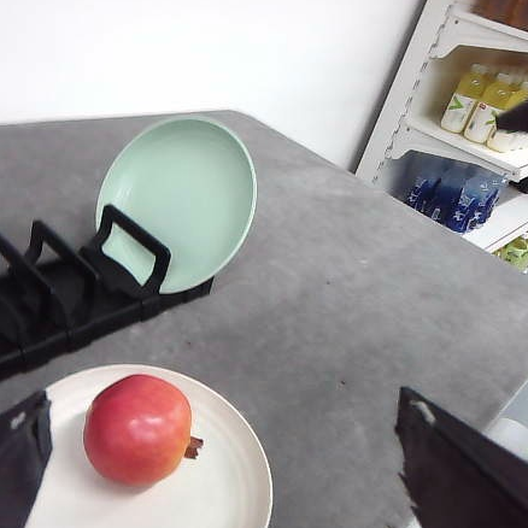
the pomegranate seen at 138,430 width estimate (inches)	3.0
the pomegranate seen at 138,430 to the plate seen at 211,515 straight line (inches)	3.9
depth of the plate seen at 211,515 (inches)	16.5
